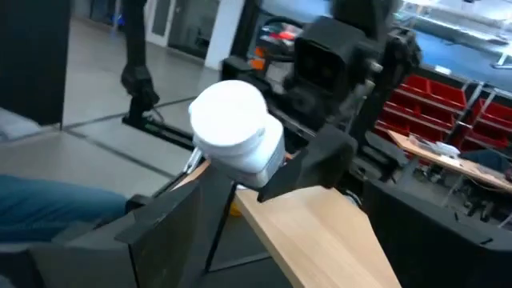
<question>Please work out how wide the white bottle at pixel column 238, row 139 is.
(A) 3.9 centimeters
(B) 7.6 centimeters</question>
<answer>A</answer>
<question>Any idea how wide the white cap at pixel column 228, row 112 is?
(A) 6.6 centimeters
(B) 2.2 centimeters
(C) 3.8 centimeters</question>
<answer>C</answer>
